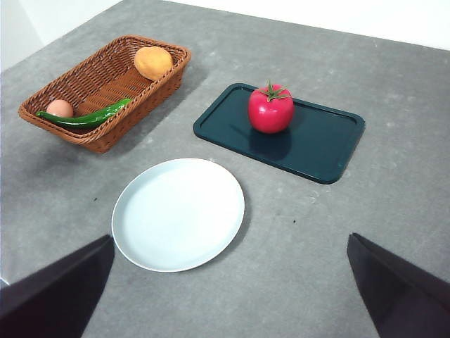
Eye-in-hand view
Question: If only the right half of the picture were blacked out, would the dark tray at column 314, row 149 be mostly blacked out too?
Answer: yes

Question: Does a rightward nudge carry the dark tray at column 314, row 149 toward the centre or away from the centre of the image?
Answer: away from the centre

Question: Which is horizontally closer to the left edge of the image, the green pepper at column 91, row 121 or the tomato at column 271, row 103?
Answer: the green pepper

Question: If the tomato at column 271, row 103 were pulled directly toward the green pepper at column 91, row 121, would it move to the left or right in the image?
Answer: left

